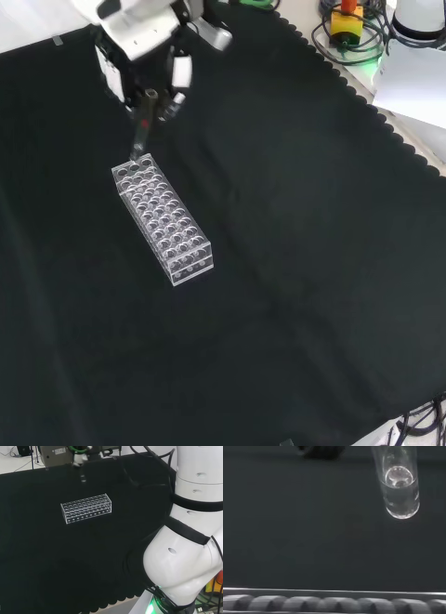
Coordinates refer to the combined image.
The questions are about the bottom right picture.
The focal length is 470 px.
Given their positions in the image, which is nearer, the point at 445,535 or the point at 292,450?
the point at 445,535

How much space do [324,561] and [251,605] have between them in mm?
81

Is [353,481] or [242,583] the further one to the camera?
[353,481]

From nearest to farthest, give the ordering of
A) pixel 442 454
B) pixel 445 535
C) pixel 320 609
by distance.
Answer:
1. pixel 320 609
2. pixel 445 535
3. pixel 442 454

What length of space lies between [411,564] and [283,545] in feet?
0.392

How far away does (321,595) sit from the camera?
1.327ft

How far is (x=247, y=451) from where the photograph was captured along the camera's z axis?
0.521m

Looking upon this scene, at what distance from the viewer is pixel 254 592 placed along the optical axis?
1.316 feet

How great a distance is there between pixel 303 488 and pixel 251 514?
63 mm

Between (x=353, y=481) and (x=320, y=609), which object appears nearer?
(x=320, y=609)

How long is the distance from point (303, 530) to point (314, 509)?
1.14 inches

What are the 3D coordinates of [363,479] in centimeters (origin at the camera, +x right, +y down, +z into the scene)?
(3.0, -5.3, 49.6)

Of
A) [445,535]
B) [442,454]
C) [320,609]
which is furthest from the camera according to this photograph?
[442,454]

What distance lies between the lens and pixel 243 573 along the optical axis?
1.395 ft

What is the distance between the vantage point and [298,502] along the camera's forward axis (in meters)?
0.476

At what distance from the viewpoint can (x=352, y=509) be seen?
0.472 metres

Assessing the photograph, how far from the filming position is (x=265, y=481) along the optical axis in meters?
0.493

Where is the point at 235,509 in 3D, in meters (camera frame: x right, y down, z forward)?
(-0.100, -0.021, 0.470)

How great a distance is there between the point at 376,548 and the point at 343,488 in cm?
8.1

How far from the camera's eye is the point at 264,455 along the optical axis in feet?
1.695

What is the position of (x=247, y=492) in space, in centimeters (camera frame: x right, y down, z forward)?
(-9.1, -3.9, 48.4)

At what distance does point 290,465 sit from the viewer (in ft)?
1.669

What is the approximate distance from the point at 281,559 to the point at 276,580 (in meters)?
0.023
